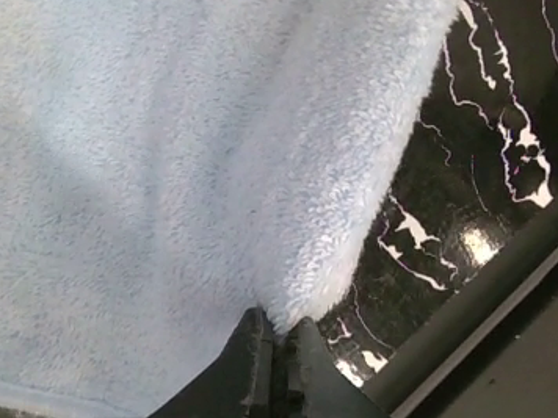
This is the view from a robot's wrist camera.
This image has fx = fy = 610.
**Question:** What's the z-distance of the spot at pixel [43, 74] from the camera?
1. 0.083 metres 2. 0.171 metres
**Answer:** 2

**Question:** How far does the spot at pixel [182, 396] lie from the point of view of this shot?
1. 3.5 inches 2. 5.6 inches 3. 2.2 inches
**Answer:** 1

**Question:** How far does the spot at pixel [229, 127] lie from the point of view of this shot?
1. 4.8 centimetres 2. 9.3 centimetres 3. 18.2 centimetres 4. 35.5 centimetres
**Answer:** 3

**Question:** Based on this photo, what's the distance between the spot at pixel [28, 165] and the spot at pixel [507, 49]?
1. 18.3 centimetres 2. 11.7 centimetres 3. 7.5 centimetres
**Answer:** 1

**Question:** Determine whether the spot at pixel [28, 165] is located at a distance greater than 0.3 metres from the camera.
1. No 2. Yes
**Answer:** 1

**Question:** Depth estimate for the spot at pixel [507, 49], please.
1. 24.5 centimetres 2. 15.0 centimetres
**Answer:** 1

